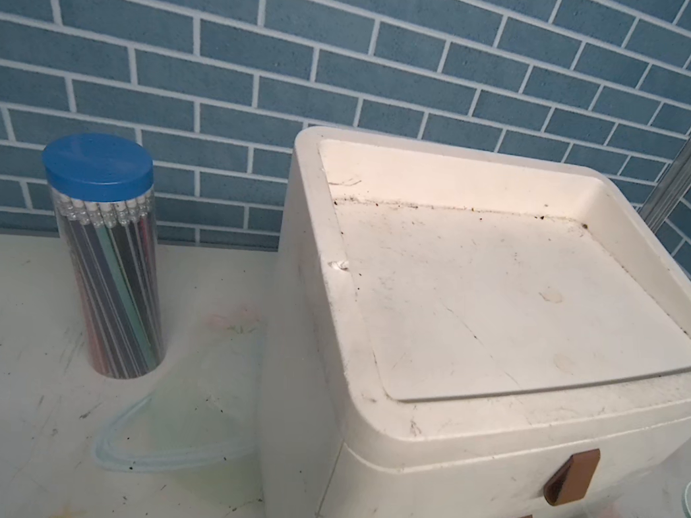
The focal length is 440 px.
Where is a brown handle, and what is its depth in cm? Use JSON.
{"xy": [568, 484], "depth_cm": 24.4}
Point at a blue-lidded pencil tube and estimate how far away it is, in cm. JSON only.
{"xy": [97, 165], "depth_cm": 31.7}
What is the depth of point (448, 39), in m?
0.530
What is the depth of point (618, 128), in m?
0.684
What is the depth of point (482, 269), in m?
0.289
